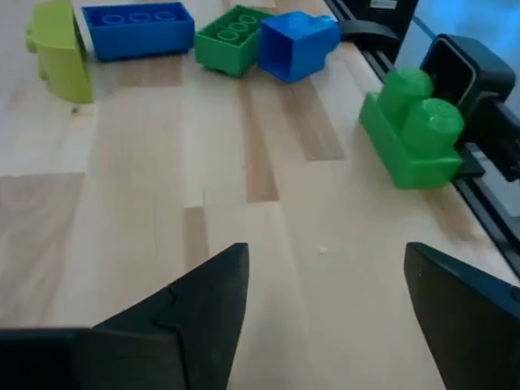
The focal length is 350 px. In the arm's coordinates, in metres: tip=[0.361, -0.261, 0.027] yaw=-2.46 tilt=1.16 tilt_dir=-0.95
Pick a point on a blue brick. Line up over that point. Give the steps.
Blue brick: pixel (138, 30)
Spot straight below the gripper: (314, 312)
Error right in the image ≈ -0.114 m
Error up in the image ≈ 0.166 m
Image right, in the arm's axes = (cos(yaw), sin(yaw)) = (cos(-2.46), sin(-2.46)) = (-0.777, -0.630)
Image up, in the arm's axes = (-sin(yaw), cos(yaw)) = (0.630, -0.777)
Move = error right × image right + error up × image up = -0.114 × (-0.777, -0.630) + 0.166 × (0.630, -0.777) = (0.193, -0.057) m
Goal = tip + move = (0.361, -0.261) + (0.193, -0.057) = (0.554, -0.318) m
Distance to move = √(0.193² + (-0.057)²) = 0.201 m
Lined up to begin with (within 0.02 m)? 0.201 ≥ 0.02, so no
